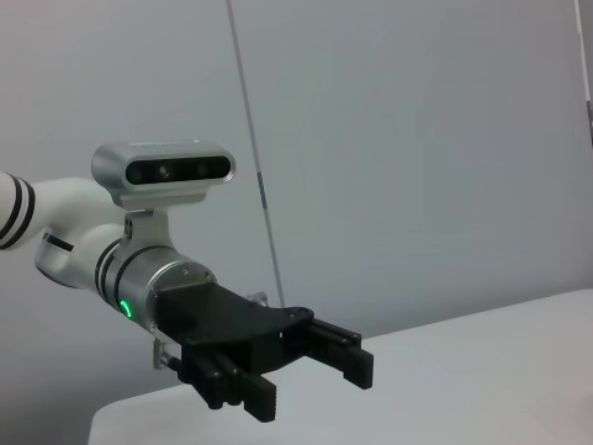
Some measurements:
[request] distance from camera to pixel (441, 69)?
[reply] ~891 mm
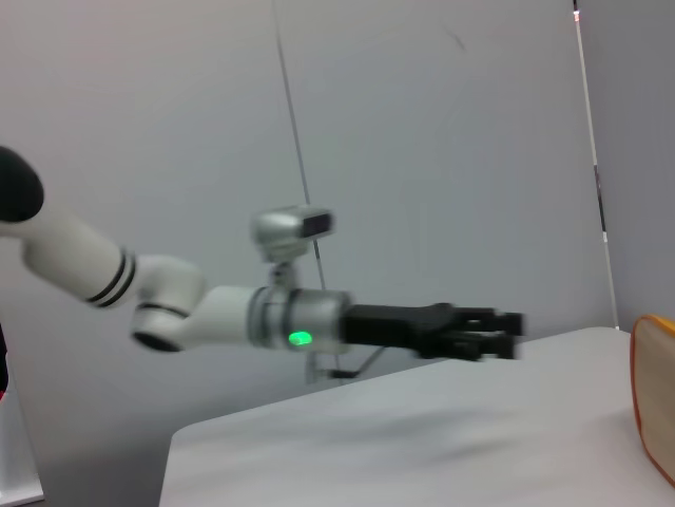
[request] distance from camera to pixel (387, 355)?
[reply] ~904 mm
